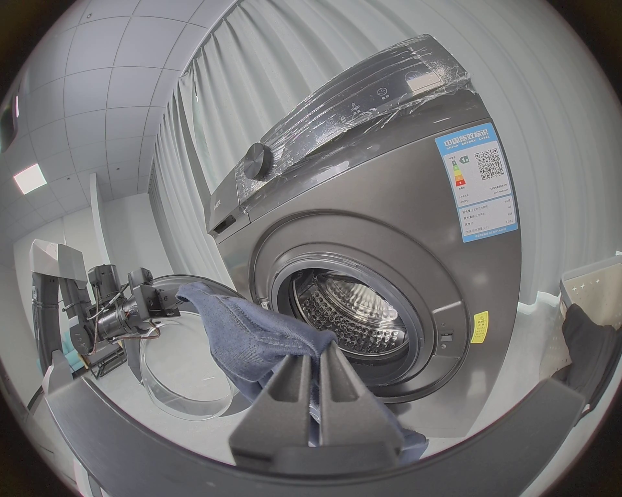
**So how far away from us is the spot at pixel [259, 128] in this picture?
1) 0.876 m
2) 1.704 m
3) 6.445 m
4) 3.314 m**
1

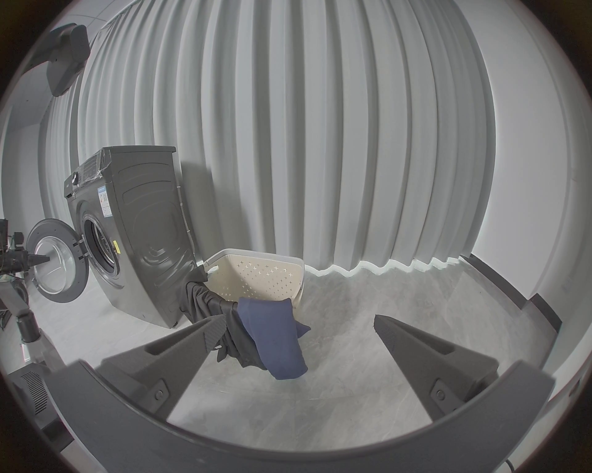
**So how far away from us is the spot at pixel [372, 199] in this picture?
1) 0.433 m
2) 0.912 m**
2

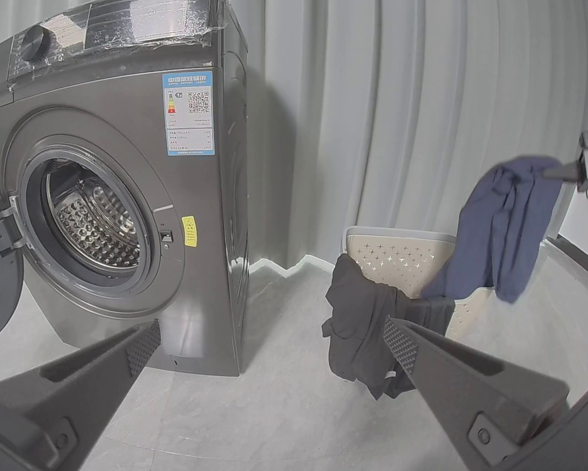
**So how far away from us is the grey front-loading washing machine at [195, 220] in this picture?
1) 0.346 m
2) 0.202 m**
1

